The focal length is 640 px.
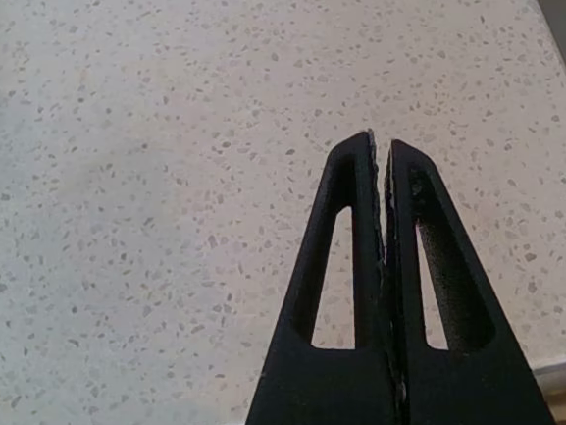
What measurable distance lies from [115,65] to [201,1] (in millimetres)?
55

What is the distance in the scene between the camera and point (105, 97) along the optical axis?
1.025 feet

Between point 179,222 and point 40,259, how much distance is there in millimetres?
63

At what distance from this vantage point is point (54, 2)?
1.101 ft

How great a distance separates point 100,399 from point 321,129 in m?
0.150

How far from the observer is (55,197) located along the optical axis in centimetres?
29.6

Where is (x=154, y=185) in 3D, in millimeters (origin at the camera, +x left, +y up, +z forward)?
(58, 13, 293)

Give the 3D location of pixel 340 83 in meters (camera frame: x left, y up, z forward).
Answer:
(-0.028, 0.062, 0.302)

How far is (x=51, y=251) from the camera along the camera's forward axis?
28.8cm

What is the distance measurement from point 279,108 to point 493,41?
11.0 centimetres

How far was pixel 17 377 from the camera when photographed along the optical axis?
0.885ft

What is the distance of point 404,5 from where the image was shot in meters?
0.313

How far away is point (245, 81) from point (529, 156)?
0.137 metres

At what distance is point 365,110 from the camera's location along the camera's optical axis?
295mm

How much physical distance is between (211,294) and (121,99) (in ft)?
0.359

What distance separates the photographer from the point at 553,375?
25.5 cm

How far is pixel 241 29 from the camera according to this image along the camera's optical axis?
31.8cm

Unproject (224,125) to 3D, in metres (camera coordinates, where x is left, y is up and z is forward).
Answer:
(0.027, 0.042, 0.300)
